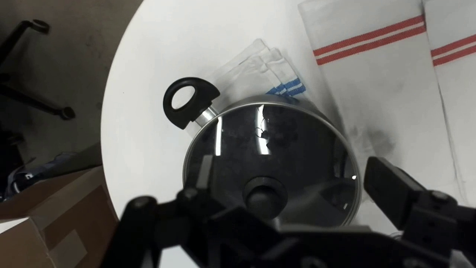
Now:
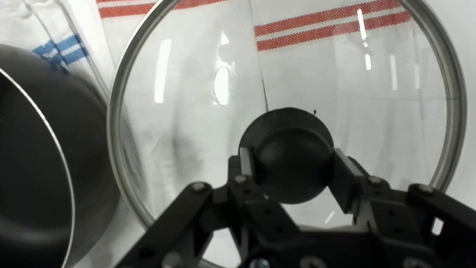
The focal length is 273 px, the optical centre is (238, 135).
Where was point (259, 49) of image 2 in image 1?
[434, 65]
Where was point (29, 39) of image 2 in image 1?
[265, 84]
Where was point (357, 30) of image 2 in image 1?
out of view
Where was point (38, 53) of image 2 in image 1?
[272, 92]
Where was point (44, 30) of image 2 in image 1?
[276, 77]
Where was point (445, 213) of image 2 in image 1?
on the gripper
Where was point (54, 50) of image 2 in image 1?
[284, 89]
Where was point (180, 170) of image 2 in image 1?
[376, 154]
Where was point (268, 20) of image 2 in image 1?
[441, 44]
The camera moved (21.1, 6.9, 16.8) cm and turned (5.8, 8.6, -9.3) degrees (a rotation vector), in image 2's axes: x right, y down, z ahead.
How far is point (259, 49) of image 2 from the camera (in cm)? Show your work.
In image 1: (434, 65)
Lens distortion: small
Without the rotation = (434, 65) rotated by (-5.8, -8.6, 9.3) degrees = (381, 125)
Parallax in x = 381 - 259 = 122 px
Pixels from centre = 381 - 238 = 143 px
Depth = (focal length * move right - pixels from centre * move ahead) / parallax = (273 * 21.1 - 143 * 16.8) / 122 = (5760.3 - 2402.4) / 122 = 3357.9 / 122 = 27.5 cm
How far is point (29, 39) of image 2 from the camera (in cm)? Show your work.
In image 1: (265, 84)
Lens distortion: small
Without the rotation = (265, 84) rotated by (-5.8, -8.6, 9.3) degrees = (230, 114)
Parallax in x = 230 - 29 = 201 px
Pixels from centre = 230 - 238 = -8 px
Depth = (focal length * move right - pixels from centre * move ahead) / parallax = (273 * 21.1 - (-8) * 16.8) / 201 = (5760.3 - (-134.4)) / 201 = 5894.7 / 201 = 29.3 cm
